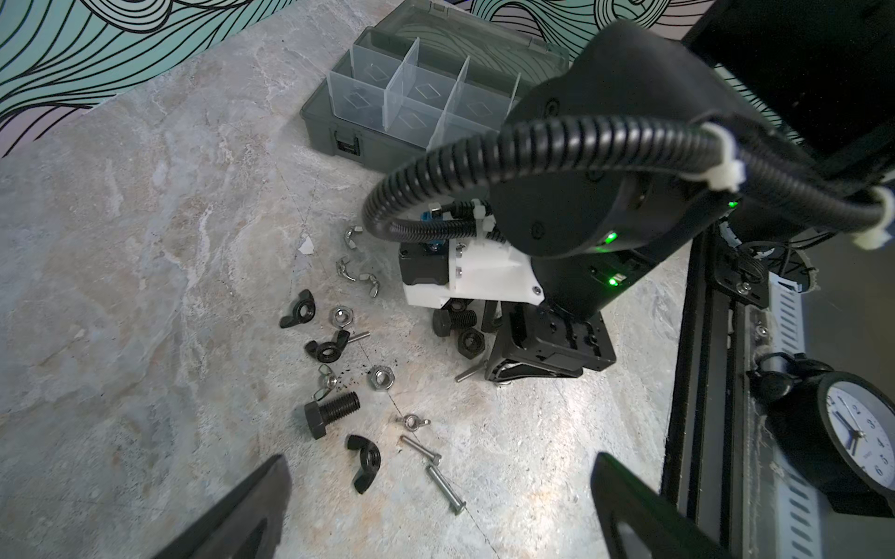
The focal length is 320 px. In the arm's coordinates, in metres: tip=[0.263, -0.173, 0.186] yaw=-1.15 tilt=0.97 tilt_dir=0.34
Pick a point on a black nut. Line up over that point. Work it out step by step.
Black nut: at (470, 340)
Where the gripper would land: (416, 463)
Error right in the picture ≈ 0.049 m
Error up in the picture ≈ 0.099 m
Picture right, in the arm's axes = (cos(yaw), sin(yaw)) = (cos(-1.15), sin(-1.15)) = (0.408, -0.913)
Picture up, in the arm's axes = (-sin(yaw), cos(yaw)) = (0.913, 0.408)
Move = error right × picture right + error up × picture up = 0.049 × (0.408, -0.913) + 0.099 × (0.913, 0.408) = (0.110, -0.004) m
New position = tip + move = (0.263, -0.173) + (0.110, -0.004) = (0.373, -0.177) m
Distance to move = √(0.110² + (-0.004)²) = 0.110 m
Already lined up (within 0.02 m)? 0.110 ≥ 0.02, so no
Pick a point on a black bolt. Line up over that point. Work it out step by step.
Black bolt: at (337, 408)
Where the gripper would land: (416, 463)
Error right in the picture ≈ -0.066 m
Error up in the picture ≈ 0.036 m
Picture right, in the arm's axes = (cos(yaw), sin(yaw)) = (cos(-1.15), sin(-1.15)) = (0.408, -0.913)
Picture up, in the arm's axes = (-sin(yaw), cos(yaw)) = (0.913, 0.408)
Move = error right × picture right + error up × picture up = -0.066 × (0.408, -0.913) + 0.036 × (0.913, 0.408) = (0.006, 0.075) m
New position = tip + move = (0.263, -0.173) + (0.006, 0.075) = (0.269, -0.098) m
Distance to move = √(0.006² + 0.075²) = 0.075 m
Already lined up (within 0.02 m)? 0.075 ≥ 0.02, so no
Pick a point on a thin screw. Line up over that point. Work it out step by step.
Thin screw: at (458, 505)
Where the gripper would land: (416, 463)
Error right in the picture ≈ 0.033 m
Error up in the picture ≈ -0.028 m
Picture right, in the arm's axes = (cos(yaw), sin(yaw)) = (cos(-1.15), sin(-1.15)) = (0.408, -0.913)
Picture up, in the arm's axes = (-sin(yaw), cos(yaw)) = (0.913, 0.408)
Move = error right × picture right + error up × picture up = 0.033 × (0.408, -0.913) + (-0.028) × (0.913, 0.408) = (-0.012, -0.042) m
New position = tip + move = (0.263, -0.173) + (-0.012, -0.042) = (0.251, -0.215) m
Distance to move = √((-0.012)² + (-0.042)²) = 0.044 m
Already lined up (within 0.02 m)? 0.044 ≥ 0.02, so no
